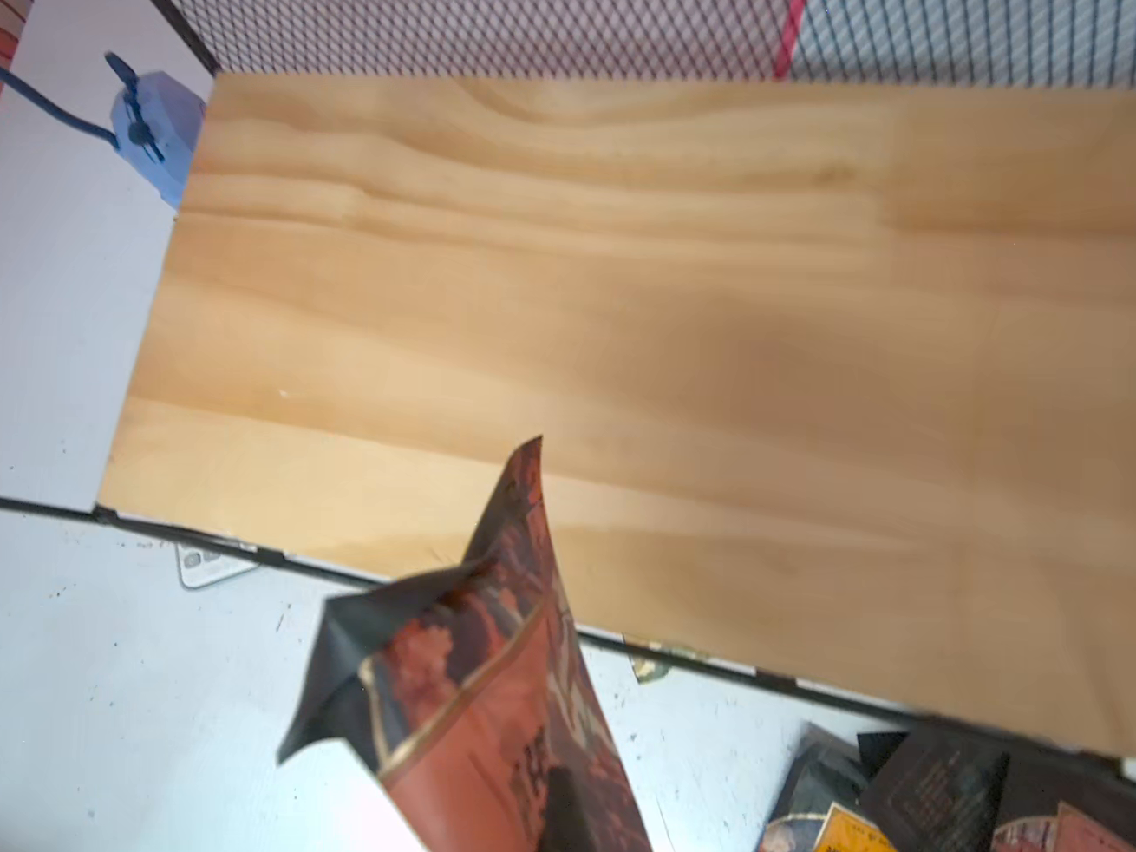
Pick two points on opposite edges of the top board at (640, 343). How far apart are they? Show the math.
Physical size: about 15.2 cm
Edges: (620, 632), (659, 82)
Size in pixels = sqrt((659 - 620)^2 + (632 - 82)^2) = 551 px
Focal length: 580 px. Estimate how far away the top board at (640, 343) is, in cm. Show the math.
Depth = focal length * physical size / size in pixels = 580 * 15.2 / 551 = 16.0 cm
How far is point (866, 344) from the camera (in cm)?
15.2
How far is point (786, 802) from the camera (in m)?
0.280
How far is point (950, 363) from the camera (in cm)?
14.7
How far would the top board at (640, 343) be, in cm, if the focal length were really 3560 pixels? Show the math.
Depth = focal length * physical size / size in pixels = 3560 * 15.2 / 551 = 98.2 cm
